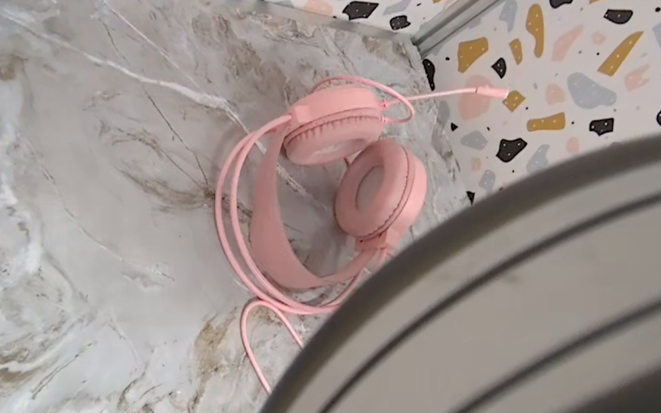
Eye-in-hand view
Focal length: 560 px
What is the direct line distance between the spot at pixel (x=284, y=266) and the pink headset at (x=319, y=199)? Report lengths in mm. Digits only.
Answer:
132
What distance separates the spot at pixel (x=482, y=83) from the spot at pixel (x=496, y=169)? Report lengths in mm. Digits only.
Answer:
123
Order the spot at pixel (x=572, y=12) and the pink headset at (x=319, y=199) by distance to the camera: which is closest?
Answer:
pink headset at (x=319, y=199)
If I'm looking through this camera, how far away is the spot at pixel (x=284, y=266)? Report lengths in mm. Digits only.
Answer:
499
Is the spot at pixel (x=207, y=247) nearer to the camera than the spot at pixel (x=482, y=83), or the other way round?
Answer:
spot at pixel (x=207, y=247)
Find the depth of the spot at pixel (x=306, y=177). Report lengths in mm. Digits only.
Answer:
611
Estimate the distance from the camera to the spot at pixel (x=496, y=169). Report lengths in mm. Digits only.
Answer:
901
